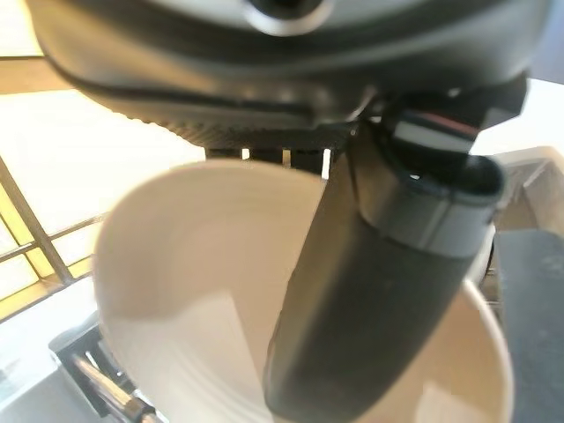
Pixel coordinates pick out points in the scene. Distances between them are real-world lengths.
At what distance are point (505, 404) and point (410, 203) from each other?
0.259 feet

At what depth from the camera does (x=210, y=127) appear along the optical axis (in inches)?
2.41

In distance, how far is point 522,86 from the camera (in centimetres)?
5.2

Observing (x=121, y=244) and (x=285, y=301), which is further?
(x=121, y=244)

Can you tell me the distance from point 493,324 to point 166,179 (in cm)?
11.0

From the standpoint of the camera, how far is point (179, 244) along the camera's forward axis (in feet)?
0.381

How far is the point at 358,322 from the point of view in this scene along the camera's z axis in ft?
0.209

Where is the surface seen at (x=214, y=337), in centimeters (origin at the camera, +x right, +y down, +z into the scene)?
(-4.6, 6.4, 15.2)

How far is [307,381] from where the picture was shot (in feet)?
0.242

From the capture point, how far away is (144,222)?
10.1 centimetres

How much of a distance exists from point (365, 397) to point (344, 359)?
0.053 feet

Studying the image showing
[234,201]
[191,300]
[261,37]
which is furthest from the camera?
[191,300]

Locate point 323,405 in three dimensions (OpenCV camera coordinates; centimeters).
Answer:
(0.8, 5.2, 7.7)

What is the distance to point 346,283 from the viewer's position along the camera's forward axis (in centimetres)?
6.0

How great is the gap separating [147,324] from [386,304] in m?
0.129

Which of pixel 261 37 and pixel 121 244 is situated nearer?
pixel 261 37

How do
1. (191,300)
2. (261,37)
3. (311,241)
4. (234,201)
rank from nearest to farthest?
(261,37) → (311,241) → (234,201) → (191,300)

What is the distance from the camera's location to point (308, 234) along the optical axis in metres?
0.068

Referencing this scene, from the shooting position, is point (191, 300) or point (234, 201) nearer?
point (234, 201)

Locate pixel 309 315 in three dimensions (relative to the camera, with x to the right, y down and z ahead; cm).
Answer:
(0.4, 2.3, 6.7)

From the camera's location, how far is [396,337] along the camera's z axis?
0.215 feet

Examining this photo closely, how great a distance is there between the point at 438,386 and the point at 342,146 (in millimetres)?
93
